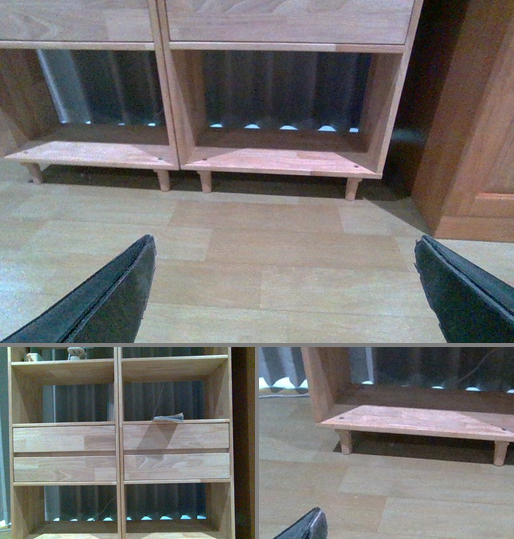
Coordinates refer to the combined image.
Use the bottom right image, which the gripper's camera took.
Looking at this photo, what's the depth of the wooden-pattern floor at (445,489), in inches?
37.4 inches

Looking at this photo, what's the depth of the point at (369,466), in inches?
41.8 inches

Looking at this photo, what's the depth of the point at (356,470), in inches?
41.2 inches

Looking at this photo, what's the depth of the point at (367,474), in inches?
40.6 inches

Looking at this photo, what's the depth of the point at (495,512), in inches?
33.9 inches

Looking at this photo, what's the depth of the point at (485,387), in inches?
48.1 inches

